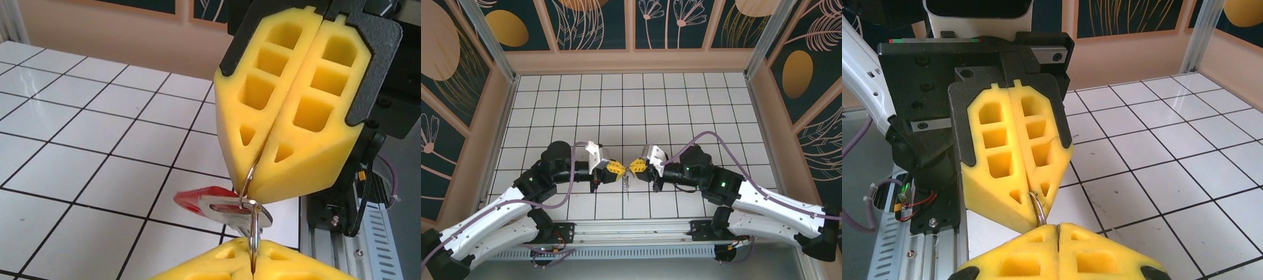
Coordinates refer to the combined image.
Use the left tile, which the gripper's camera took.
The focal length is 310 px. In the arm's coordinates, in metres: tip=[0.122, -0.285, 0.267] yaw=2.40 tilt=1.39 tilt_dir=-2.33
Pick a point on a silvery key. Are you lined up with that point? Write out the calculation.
Silvery key: pixel (236, 207)
Going straight down, the gripper lands at: (250, 255)
Offset right in the picture ≈ -0.006 m
Offset up in the picture ≈ 0.014 m
Picture right, in the arm's axes = (cos(yaw), sin(yaw)) = (cos(2.40), sin(2.40)) = (-0.737, 0.675)
Picture up, in the arm's axes = (-sin(yaw), cos(yaw)) = (-0.675, -0.737)
Move = offset right × picture right + offset up × picture up = -0.006 × (-0.737, 0.675) + 0.014 × (-0.675, -0.737) = (-0.005, -0.014) m
Target = tip + move = (0.122, -0.285) + (-0.005, -0.014) = (0.117, -0.299) m
Distance to move = √((-0.005)² + (-0.014)²) = 0.015 m
Lined up (within 0.02 m)? 0.015 < 0.02, so yes
